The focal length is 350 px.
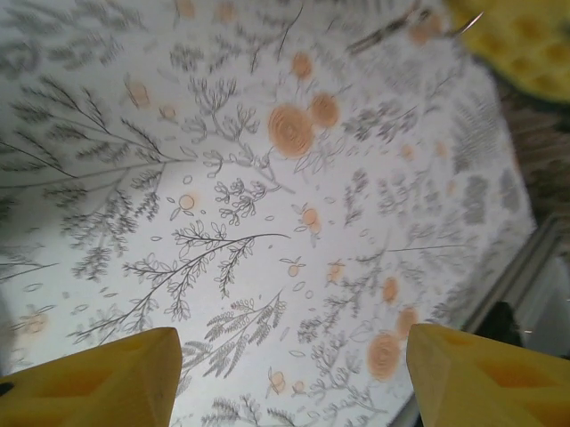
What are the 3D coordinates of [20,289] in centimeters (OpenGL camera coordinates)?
(-12.6, -3.5, -16.1)

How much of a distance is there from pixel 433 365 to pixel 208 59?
0.714 ft

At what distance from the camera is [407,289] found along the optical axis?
31.9 cm

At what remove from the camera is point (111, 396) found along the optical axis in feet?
0.198

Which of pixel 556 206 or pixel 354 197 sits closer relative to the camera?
pixel 354 197

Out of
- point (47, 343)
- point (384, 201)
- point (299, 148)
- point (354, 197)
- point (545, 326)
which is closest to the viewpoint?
point (47, 343)

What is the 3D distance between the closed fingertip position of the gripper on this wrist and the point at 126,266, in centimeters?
13.0

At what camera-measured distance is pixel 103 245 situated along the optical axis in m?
0.182

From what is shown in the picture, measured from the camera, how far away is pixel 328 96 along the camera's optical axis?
0.283 meters

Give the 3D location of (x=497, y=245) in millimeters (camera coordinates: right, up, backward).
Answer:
(257, -38, -423)

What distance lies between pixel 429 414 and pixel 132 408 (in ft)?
0.217

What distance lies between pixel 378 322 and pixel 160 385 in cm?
24.3

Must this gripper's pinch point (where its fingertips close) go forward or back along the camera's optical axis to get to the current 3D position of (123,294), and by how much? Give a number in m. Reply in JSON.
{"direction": "forward", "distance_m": 0.092}

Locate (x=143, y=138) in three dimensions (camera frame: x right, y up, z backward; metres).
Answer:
(-0.083, 0.044, -0.198)

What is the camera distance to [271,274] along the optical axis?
23.8cm

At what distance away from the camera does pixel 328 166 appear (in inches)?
10.87

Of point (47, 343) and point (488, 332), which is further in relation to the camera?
point (488, 332)

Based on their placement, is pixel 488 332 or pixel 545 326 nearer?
pixel 488 332

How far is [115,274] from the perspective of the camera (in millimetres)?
184

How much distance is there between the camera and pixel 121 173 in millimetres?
190

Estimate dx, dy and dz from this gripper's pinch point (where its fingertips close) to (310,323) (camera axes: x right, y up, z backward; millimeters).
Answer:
(14, -46, -159)

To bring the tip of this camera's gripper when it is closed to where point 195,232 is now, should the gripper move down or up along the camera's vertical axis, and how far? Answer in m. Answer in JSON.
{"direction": "up", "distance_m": 0.023}

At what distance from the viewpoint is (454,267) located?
1.200 ft

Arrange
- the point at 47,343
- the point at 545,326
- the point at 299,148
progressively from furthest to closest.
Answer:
the point at 545,326, the point at 299,148, the point at 47,343

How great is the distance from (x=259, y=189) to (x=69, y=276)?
12.2 centimetres

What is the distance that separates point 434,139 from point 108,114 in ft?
1.013

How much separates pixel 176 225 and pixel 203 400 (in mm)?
105
